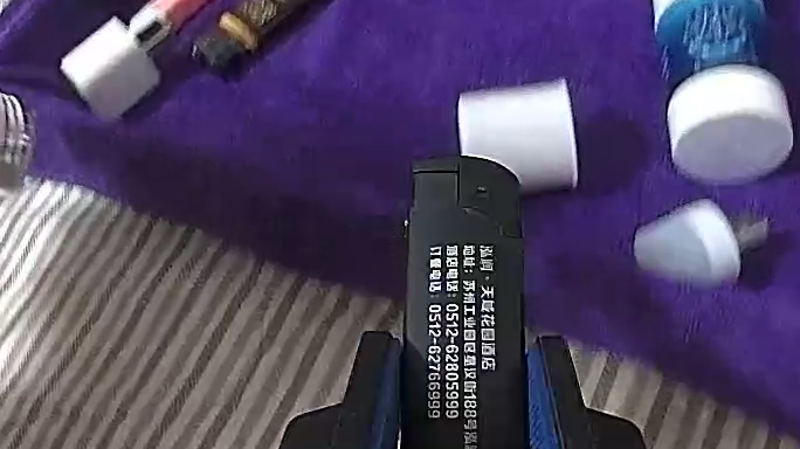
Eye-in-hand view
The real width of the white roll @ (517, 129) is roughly 3.1 cm.
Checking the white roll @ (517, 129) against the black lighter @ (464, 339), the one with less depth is the black lighter.
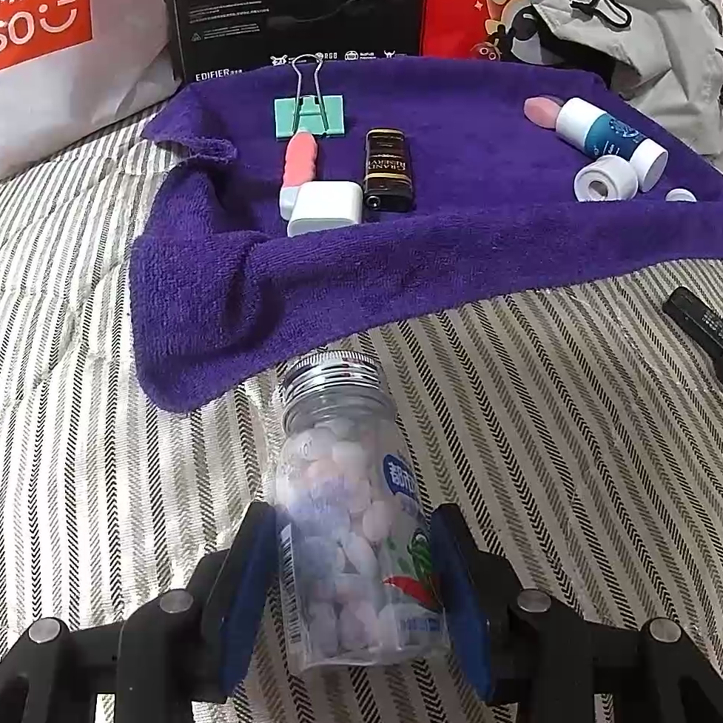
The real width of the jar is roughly 3.4 cm.
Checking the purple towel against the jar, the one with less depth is the jar.
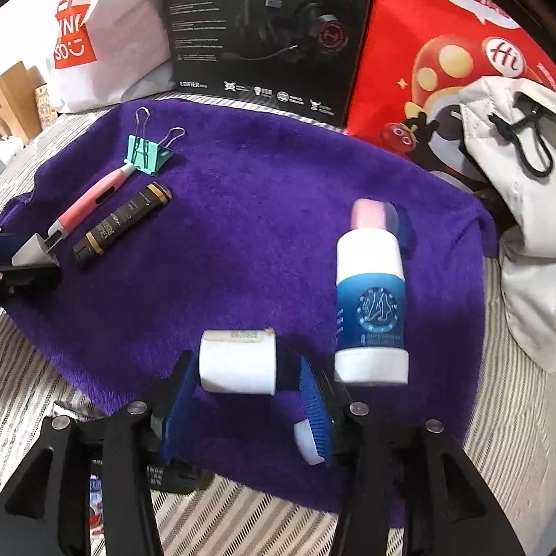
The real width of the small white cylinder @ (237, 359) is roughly 3.2 cm.
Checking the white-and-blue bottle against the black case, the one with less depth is the white-and-blue bottle.
